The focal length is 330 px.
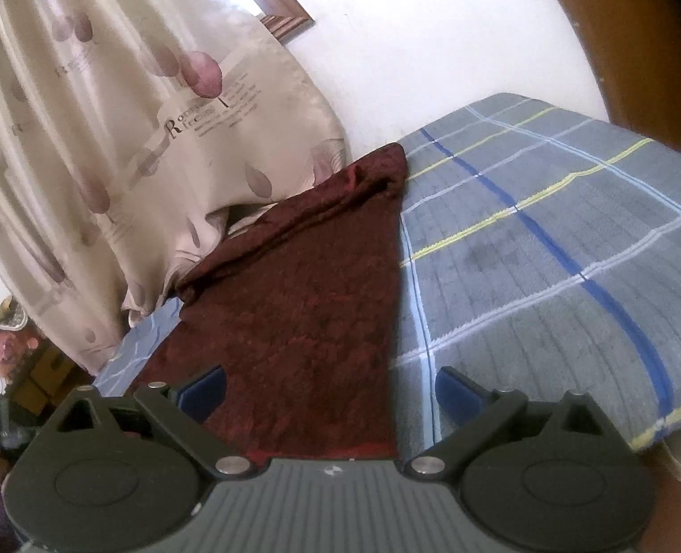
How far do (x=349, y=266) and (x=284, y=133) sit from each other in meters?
0.466

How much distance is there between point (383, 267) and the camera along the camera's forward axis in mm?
280

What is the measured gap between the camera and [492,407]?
7.6cm

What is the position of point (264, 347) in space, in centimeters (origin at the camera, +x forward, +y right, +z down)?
(25.9, -6.0, 5.6)

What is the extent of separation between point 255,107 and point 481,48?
0.471 metres

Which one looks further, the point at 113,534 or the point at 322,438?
the point at 322,438

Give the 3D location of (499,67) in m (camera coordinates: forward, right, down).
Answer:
(0.509, 0.313, -0.413)

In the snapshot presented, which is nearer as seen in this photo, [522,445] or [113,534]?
[113,534]

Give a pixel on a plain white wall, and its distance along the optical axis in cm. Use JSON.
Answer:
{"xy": [448, 50], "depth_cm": 51.1}

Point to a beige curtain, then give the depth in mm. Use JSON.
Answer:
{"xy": [113, 148], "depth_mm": 659}

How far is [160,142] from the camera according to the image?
0.654 m

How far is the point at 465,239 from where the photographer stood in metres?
0.264

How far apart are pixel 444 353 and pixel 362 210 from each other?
0.254m

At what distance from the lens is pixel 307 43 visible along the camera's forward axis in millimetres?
540

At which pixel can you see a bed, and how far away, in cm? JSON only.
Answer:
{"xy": [559, 268], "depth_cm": 17.4}

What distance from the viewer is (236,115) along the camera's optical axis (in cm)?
62.3

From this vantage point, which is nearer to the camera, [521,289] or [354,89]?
[521,289]

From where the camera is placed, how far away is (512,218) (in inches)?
9.61

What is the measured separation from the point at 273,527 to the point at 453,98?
69.4cm

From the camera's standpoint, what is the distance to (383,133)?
0.630m
